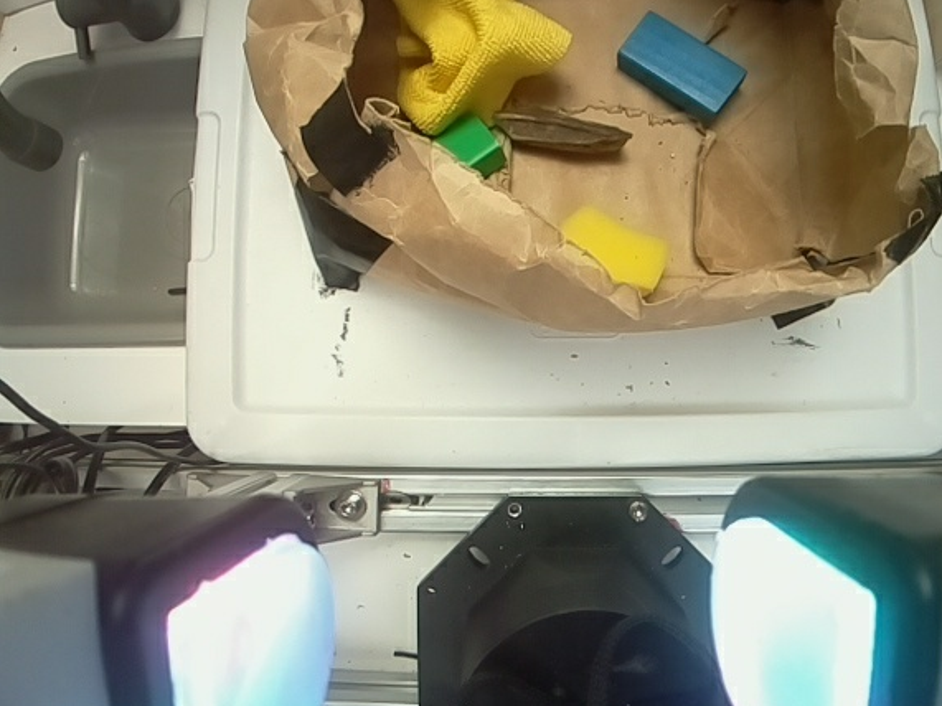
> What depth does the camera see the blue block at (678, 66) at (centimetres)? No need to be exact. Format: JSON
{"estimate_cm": 27}
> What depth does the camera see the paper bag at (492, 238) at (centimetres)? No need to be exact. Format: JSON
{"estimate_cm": 16}
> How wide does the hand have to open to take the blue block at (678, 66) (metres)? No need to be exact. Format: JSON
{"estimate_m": 0.03}
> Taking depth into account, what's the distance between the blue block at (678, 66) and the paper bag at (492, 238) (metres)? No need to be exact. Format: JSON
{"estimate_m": 0.18}
